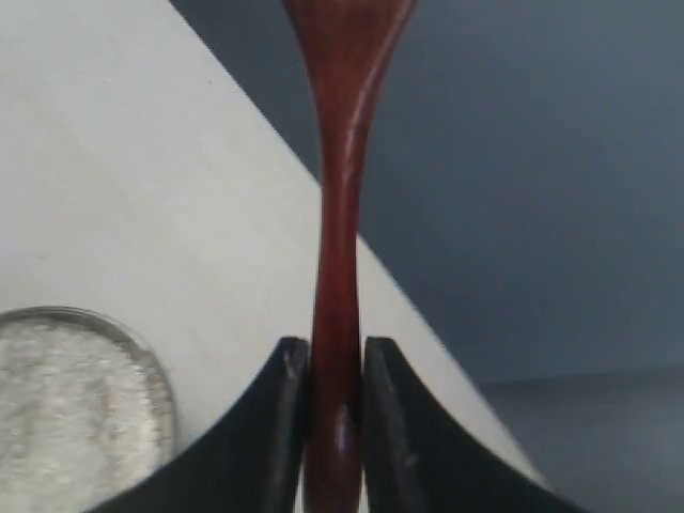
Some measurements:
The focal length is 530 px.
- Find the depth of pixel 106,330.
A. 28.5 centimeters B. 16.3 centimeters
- A
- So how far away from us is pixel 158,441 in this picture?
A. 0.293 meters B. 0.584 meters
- A
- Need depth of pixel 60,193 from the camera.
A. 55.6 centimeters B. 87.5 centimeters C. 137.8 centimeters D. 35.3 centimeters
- D
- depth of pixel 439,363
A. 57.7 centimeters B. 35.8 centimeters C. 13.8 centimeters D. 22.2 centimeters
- A
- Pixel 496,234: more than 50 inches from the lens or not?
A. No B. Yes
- A
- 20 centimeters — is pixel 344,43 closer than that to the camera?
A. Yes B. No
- A
